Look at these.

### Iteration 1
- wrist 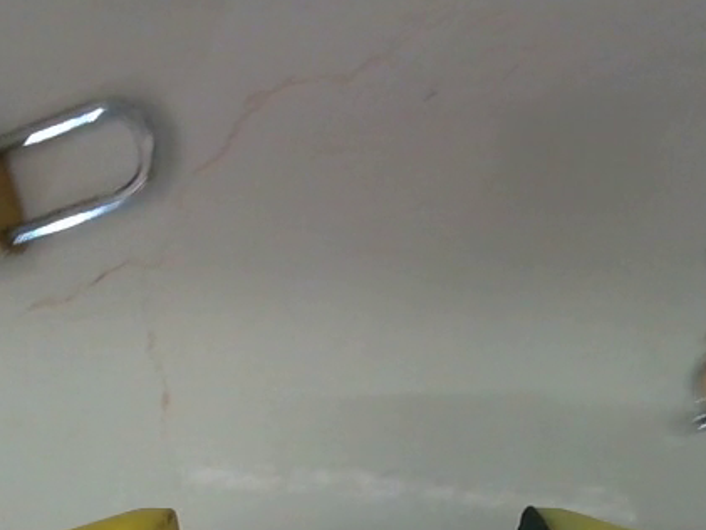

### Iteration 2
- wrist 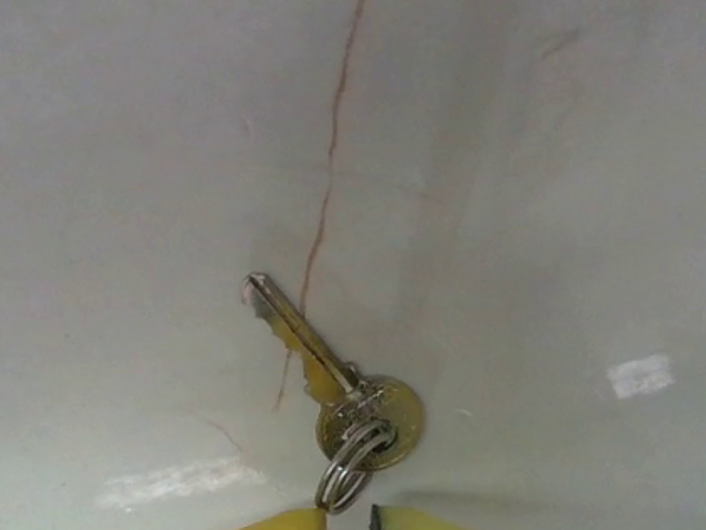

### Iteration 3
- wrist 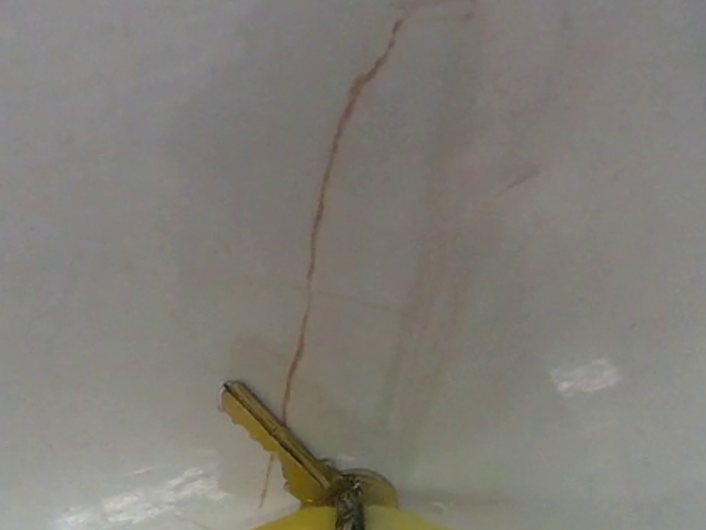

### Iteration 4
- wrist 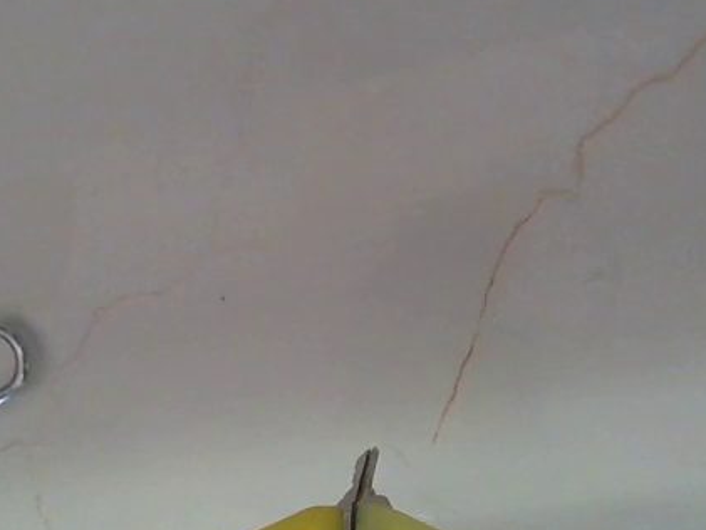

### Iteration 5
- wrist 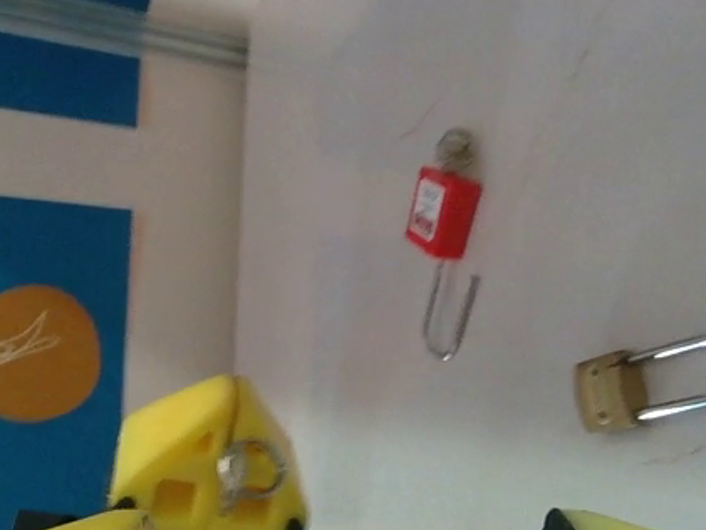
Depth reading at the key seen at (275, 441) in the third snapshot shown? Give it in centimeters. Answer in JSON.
{"answer_cm": 9.5}

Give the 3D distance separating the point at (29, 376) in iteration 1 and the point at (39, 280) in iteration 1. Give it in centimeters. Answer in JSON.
{"answer_cm": 2.8}

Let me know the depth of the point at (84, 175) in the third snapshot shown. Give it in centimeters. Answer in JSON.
{"answer_cm": 8.5}

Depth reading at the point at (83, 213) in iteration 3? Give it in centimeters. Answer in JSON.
{"answer_cm": 8.6}

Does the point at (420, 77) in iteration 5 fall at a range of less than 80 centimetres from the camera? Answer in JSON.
{"answer": true}

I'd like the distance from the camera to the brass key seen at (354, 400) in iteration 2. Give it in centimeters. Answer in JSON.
{"answer_cm": 9.5}

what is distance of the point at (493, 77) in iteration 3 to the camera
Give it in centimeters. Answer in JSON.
{"answer_cm": 8.2}

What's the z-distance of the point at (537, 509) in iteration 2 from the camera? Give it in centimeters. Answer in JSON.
{"answer_cm": 9.8}

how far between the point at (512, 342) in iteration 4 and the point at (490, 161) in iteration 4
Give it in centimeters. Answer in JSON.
{"answer_cm": 4.8}

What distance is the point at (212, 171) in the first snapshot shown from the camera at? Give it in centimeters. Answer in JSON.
{"answer_cm": 14.9}

